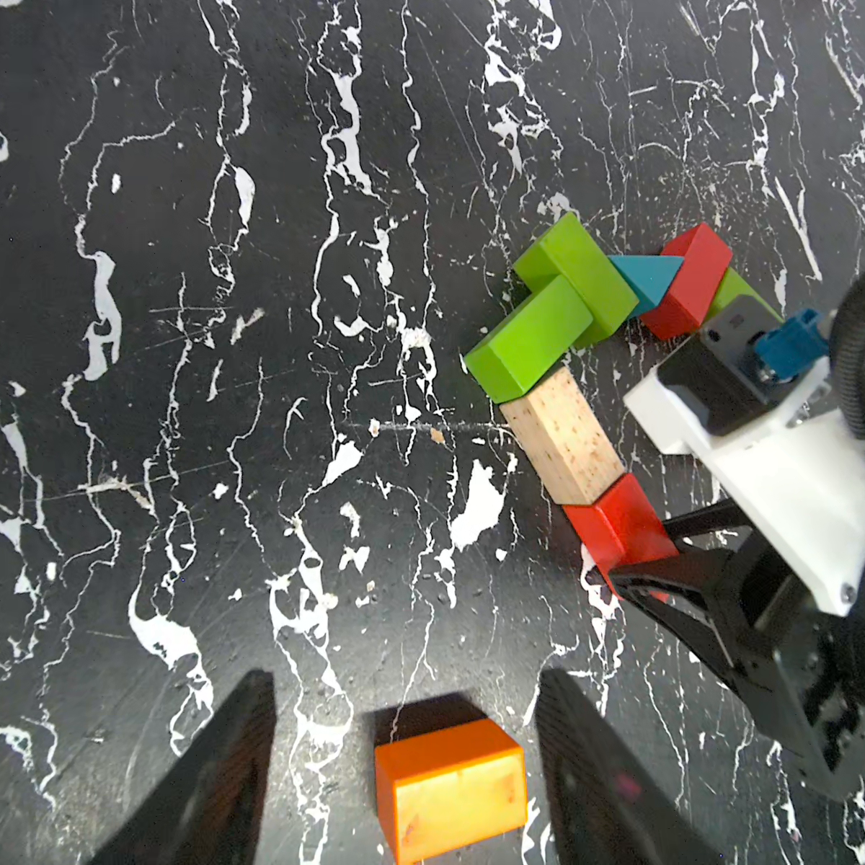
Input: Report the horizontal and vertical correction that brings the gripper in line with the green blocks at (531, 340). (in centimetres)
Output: right 6.0 centimetres; up 1.6 centimetres
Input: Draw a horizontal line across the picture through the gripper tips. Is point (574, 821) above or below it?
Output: below
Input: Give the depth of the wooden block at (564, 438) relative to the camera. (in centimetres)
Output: about 23.5 centimetres
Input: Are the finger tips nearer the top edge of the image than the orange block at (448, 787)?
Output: yes
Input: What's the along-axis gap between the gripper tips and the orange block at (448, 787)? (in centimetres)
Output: about 4.9 centimetres
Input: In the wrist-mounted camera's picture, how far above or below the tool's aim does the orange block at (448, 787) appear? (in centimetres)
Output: down 12.0 centimetres
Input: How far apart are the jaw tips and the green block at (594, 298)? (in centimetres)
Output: about 21.3 centimetres
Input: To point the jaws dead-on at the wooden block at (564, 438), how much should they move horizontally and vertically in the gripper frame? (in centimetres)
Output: right 7.5 centimetres; down 2.4 centimetres
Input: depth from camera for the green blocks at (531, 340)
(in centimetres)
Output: about 23.5 centimetres
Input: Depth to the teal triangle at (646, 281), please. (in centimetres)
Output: about 26.4 centimetres
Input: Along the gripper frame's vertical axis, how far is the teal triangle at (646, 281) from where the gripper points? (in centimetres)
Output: up 3.4 centimetres
